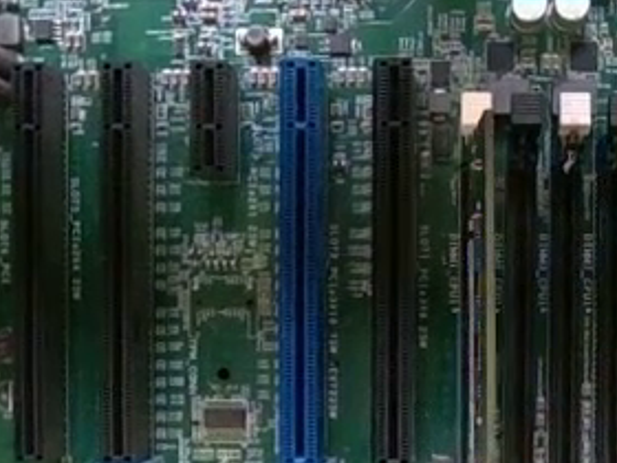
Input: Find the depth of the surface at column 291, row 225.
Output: About 19.5cm.
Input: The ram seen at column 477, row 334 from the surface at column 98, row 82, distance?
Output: About 10.6cm.
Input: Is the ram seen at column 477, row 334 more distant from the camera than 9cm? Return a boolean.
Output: True
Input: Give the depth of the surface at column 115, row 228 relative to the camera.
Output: About 20.0cm.
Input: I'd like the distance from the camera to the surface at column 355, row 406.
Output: About 19.8cm.
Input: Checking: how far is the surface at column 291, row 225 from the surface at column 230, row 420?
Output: About 4.8cm.
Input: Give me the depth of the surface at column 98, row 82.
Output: About 21.4cm.
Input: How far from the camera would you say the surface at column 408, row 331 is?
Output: About 19.0cm.
